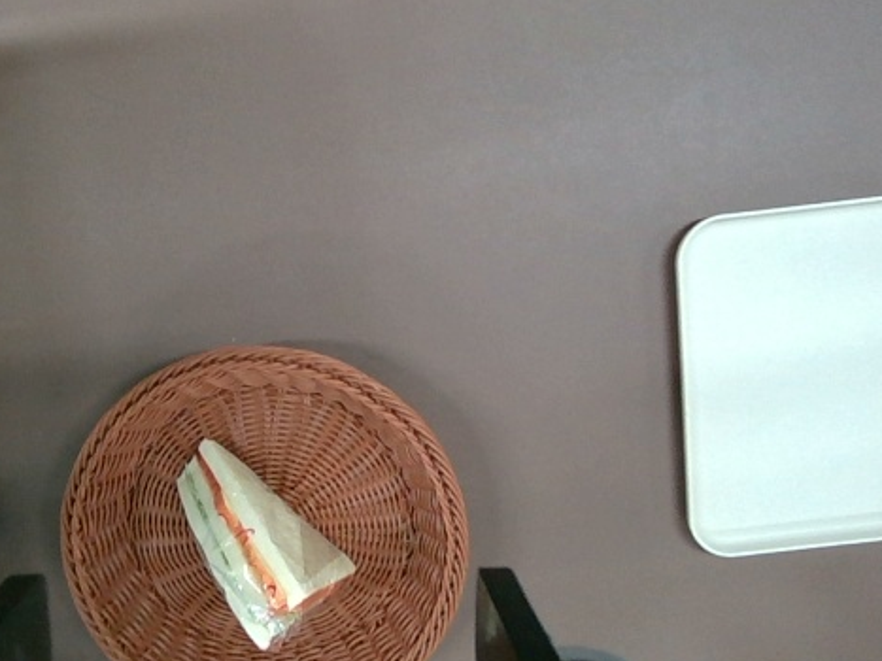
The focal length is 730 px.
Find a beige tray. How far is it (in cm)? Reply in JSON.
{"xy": [826, 363], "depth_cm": 54.9}
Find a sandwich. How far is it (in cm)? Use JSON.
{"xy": [257, 544], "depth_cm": 47.8}
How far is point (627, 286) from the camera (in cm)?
54.6
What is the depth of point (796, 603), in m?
0.582
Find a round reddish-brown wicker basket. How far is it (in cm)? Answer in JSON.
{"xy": [125, 495], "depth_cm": 55.6}
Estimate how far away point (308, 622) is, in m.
0.580
